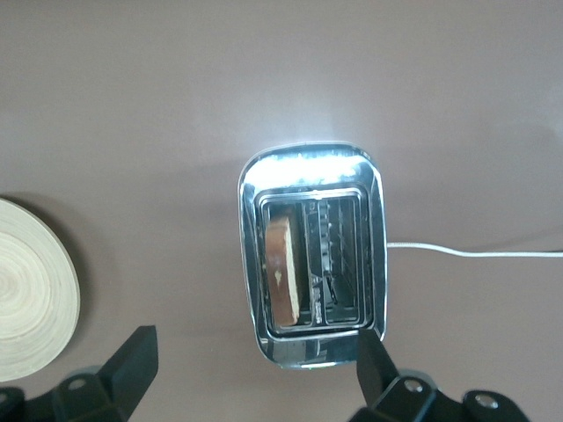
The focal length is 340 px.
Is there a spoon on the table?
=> No, there is no spoon in view.
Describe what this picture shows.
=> A shiny toaster with a slice of bread in one slot sits on a plain surface, with a pale round object to the left and two black gripper fingers at the bottom.
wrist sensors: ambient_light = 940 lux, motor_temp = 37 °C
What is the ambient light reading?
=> 940 lux
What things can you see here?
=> Toaster, bread slice, white cord, pale round object, black gripper fingers
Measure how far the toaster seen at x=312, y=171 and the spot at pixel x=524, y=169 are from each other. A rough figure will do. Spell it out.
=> Forty centimetres.
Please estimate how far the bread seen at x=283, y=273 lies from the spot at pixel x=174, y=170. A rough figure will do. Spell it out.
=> Thirty centimetres.
